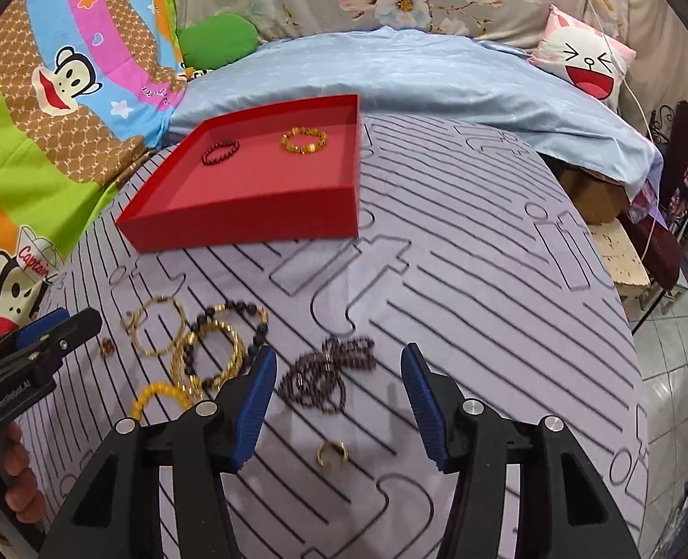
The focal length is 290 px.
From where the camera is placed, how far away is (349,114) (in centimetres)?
35.7

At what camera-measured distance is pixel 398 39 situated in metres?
0.766

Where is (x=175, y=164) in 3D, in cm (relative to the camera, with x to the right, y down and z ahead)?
(-22.0, -15.2, 31.0)

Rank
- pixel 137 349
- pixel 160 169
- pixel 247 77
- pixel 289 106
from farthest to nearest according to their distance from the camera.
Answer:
1. pixel 247 77
2. pixel 289 106
3. pixel 160 169
4. pixel 137 349

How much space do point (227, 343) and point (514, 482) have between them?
0.208m

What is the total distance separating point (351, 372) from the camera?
0.552ft

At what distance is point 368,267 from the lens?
0.214m

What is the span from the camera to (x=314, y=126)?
0.374 meters

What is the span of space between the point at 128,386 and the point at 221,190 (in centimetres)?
23.4

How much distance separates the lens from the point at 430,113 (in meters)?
0.437

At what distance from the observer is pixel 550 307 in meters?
0.172

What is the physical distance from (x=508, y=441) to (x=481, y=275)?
153mm

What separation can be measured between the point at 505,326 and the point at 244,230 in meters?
0.212

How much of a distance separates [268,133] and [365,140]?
6.10 inches

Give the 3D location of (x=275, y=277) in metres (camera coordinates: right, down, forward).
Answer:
(-0.052, -0.002, 0.218)

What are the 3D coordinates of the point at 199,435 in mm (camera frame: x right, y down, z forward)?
(-38, 42, 62)

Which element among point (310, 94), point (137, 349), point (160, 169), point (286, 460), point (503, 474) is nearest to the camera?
point (503, 474)

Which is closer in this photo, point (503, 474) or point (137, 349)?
point (503, 474)

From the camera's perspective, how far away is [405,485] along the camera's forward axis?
0.406 ft

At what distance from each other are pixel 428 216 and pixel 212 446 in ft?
0.758

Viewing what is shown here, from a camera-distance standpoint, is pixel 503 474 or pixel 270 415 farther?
pixel 270 415

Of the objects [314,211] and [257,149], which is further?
[257,149]

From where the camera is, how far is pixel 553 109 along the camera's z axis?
14.65 inches
